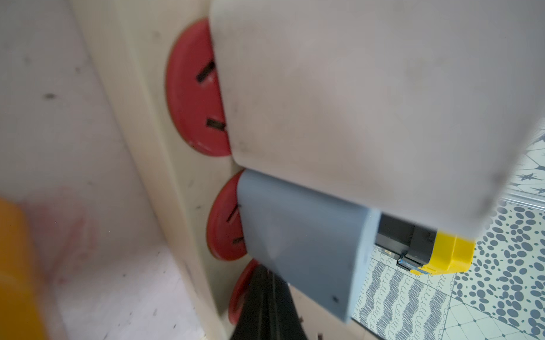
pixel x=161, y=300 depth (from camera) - 9.2 cm
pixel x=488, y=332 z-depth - 58.0 cm
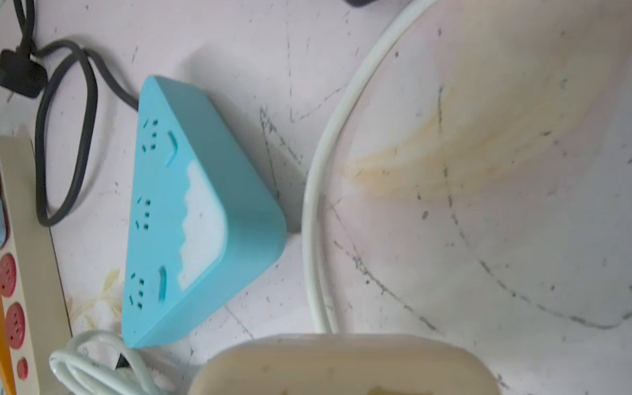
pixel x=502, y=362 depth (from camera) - 13.0 cm
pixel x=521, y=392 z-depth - 12.5 cm
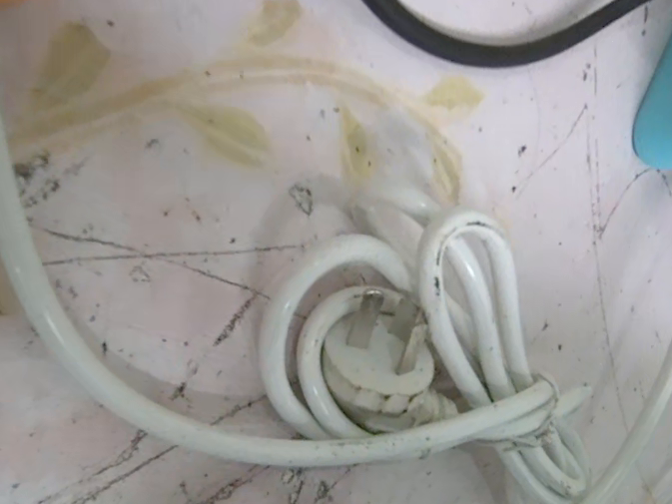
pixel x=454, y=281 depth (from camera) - 20.7 cm
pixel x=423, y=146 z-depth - 22.9 cm
